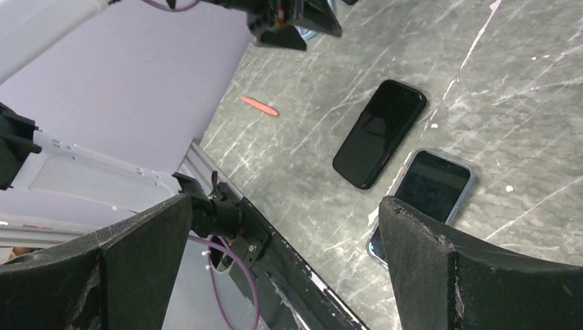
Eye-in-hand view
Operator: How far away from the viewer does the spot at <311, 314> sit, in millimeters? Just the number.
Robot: 453
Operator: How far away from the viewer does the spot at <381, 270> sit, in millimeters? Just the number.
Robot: 400
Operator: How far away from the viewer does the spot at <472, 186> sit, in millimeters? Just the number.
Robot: 352
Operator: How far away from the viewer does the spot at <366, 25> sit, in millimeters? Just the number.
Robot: 517
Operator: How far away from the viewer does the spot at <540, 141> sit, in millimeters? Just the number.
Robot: 318
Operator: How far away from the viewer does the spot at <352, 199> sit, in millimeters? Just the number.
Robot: 455
